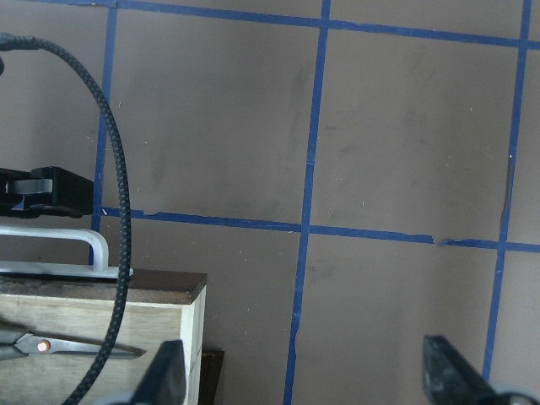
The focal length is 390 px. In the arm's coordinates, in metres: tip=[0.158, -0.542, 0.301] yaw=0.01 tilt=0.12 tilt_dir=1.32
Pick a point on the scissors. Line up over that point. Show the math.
Scissors: pixel (19, 343)
Where the gripper would land: (276, 256)
Gap right in the picture ~ -0.227 m
Gap up in the picture ~ -0.056 m
Picture right, in the arm's axes = (cos(yaw), sin(yaw)) = (cos(0.01), sin(0.01)) = (1.000, 0.010)
Picture up, in the arm's axes = (-sin(yaw), cos(yaw)) = (-0.010, 1.000)
Move = gap right * picture right + gap up * picture up = -0.227 * (1.000, 0.010) + (-0.056) * (-0.010, 1.000) = (-0.226, -0.058) m
Goal = tip + move = (0.158, -0.542) + (-0.226, -0.058) = (-0.068, -0.600) m
Length of the move = sqrt((-0.226)**2 + (-0.058)**2) = 0.233 m
Already lined up (within 0.02 m)? 0.233 >= 0.02, so no
